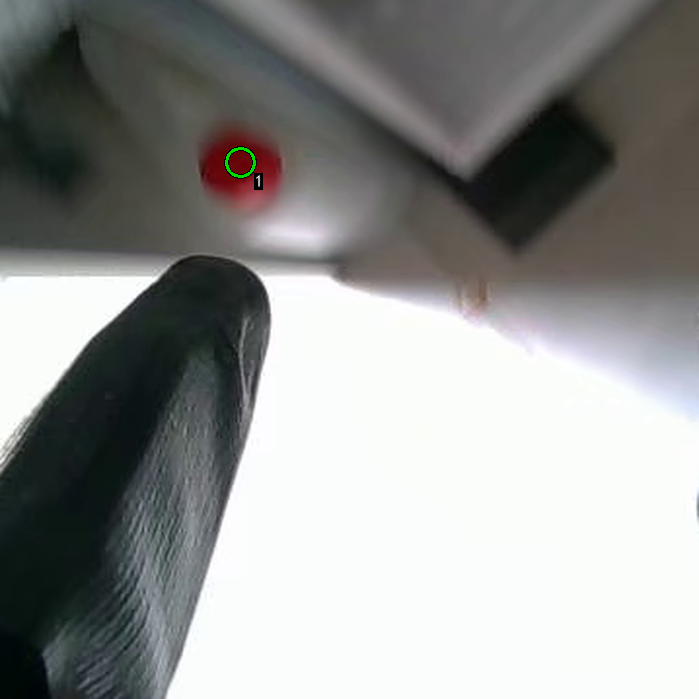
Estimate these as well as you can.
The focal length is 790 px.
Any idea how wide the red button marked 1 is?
4.7 cm

